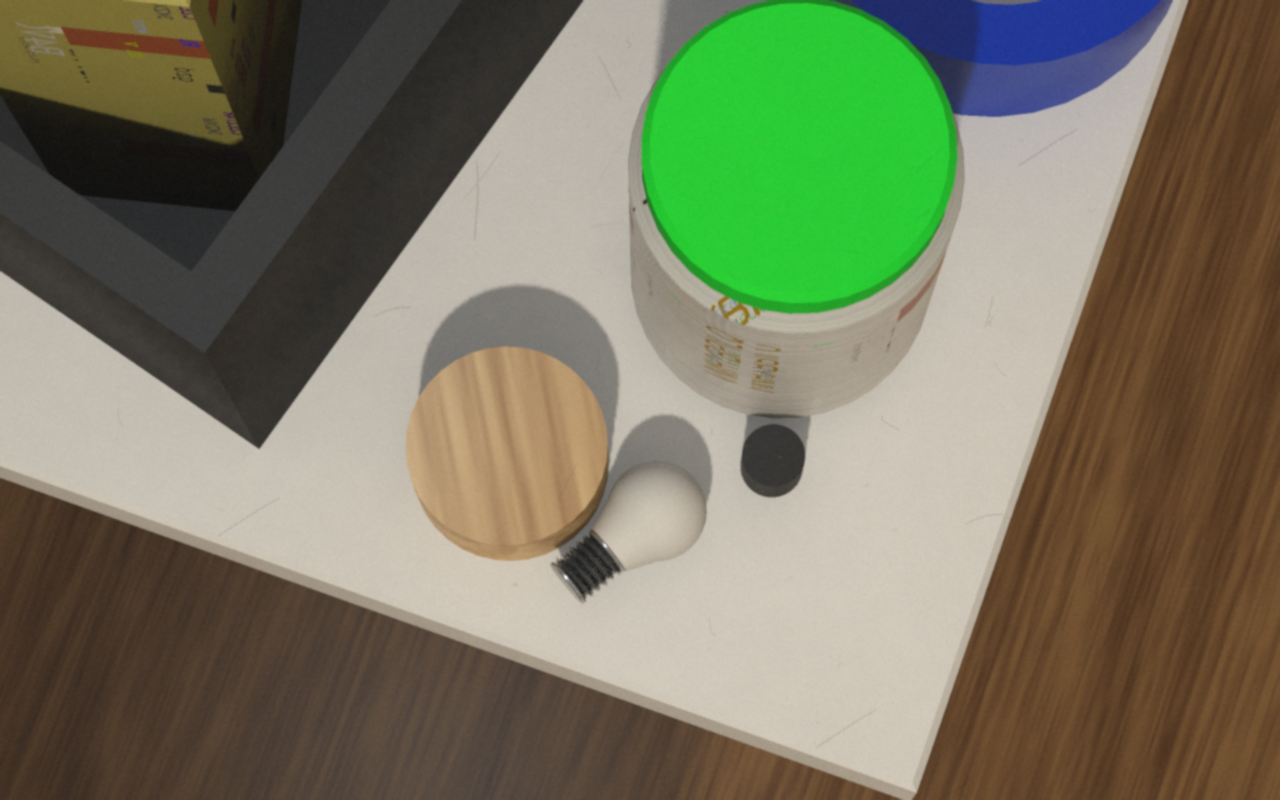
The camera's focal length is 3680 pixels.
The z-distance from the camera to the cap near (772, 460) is 943 mm.
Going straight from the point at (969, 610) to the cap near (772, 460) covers 65 mm.
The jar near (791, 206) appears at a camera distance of 841 mm.
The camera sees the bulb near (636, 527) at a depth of 933 mm.
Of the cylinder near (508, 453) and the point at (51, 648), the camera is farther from the point at (51, 648).
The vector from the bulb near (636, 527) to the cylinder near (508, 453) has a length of 38 mm.
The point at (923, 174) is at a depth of 843 mm.
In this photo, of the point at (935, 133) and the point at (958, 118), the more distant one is the point at (958, 118).
